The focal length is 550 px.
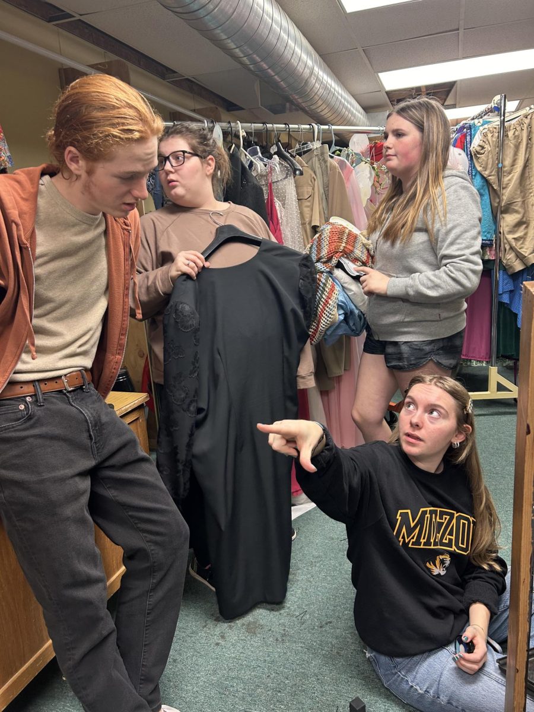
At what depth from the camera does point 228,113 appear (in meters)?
5.81

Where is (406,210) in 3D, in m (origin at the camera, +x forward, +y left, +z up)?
(1.76, -0.44, 0.46)

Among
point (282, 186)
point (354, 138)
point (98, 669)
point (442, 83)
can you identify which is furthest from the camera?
point (442, 83)

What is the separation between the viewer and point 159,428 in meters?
1.70

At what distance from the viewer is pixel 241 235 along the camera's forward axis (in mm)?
1766

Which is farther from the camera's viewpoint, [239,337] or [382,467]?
[239,337]

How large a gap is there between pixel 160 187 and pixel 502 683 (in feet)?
6.73

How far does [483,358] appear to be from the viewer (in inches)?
143

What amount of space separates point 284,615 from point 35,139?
2.88m

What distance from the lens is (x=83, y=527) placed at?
3.67 ft

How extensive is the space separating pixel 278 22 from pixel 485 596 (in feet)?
10.3

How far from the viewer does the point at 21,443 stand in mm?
1054

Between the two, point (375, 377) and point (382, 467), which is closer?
point (382, 467)

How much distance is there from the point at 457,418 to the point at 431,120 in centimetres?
96

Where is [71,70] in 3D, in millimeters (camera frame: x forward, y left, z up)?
(3307, 1174, 1712)

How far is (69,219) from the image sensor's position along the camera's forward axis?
1.10 meters

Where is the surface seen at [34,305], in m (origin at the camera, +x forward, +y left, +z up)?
(1.08, 0.46, 0.10)

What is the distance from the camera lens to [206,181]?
183 cm

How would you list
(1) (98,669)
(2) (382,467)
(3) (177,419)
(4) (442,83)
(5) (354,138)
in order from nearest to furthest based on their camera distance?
1. (1) (98,669)
2. (2) (382,467)
3. (3) (177,419)
4. (5) (354,138)
5. (4) (442,83)

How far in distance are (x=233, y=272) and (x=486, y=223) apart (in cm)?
219

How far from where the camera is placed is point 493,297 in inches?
132

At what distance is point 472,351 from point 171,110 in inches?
124

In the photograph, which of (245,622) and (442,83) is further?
(442,83)
